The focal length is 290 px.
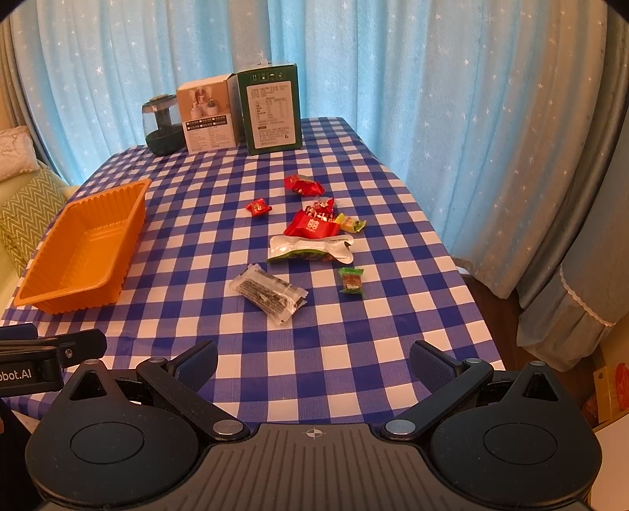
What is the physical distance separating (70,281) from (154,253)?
18.1 centimetres

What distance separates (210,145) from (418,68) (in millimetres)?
652

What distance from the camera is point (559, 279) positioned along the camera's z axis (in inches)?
34.45

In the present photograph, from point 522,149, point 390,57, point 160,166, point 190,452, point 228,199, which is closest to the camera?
point 190,452

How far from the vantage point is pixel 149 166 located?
26.04 inches

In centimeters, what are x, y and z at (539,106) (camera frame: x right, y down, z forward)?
(78.7, -58.0, 67.2)

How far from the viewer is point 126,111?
892 millimetres

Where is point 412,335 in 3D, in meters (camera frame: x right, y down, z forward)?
(0.108, 0.068, 0.305)

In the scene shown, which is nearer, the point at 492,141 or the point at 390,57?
the point at 390,57

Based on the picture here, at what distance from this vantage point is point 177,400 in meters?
0.064

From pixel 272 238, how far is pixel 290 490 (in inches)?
15.10

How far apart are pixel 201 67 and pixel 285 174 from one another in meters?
0.650

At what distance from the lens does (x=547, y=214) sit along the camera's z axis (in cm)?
86.3

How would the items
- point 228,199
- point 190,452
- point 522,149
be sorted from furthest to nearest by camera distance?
point 522,149, point 228,199, point 190,452

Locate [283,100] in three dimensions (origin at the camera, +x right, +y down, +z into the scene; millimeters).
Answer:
(-65, -368, 553)

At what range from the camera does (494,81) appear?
2.149 feet

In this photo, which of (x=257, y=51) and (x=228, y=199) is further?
(x=257, y=51)

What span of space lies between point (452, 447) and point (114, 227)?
2.008 feet

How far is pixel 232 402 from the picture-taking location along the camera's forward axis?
0.854 feet

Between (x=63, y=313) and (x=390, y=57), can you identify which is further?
(x=390, y=57)

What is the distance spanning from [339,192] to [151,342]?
15.12 inches

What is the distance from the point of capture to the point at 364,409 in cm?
25.1

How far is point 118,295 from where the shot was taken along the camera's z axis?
14.03 inches
